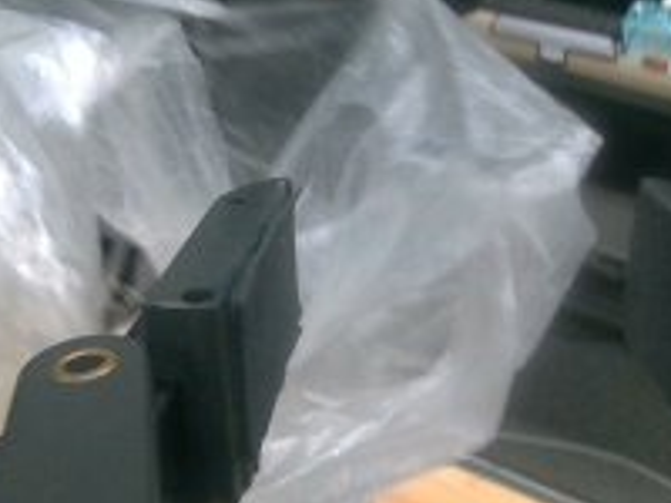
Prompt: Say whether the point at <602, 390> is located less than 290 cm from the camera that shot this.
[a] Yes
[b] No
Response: a

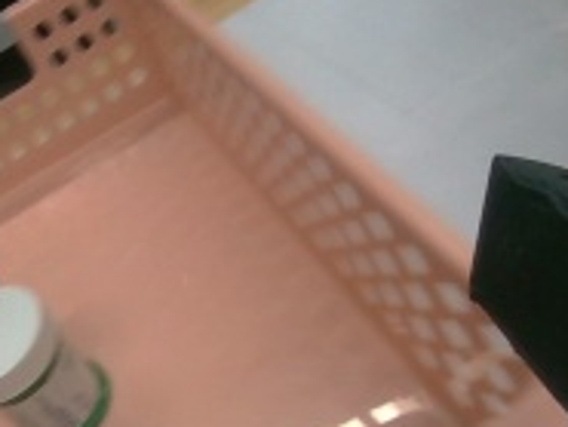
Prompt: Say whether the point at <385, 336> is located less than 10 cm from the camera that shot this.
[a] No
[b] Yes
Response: a

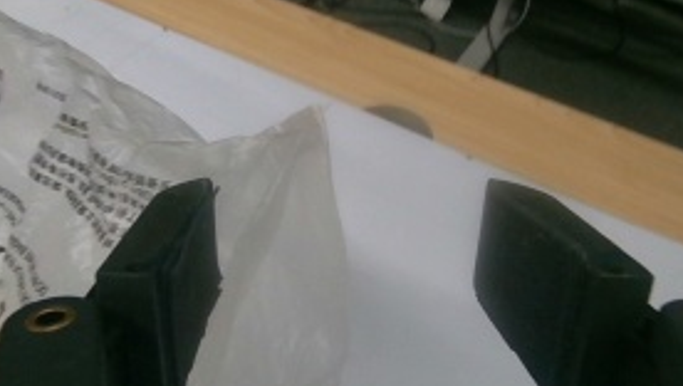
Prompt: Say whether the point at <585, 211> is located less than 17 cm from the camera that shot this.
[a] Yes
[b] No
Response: b

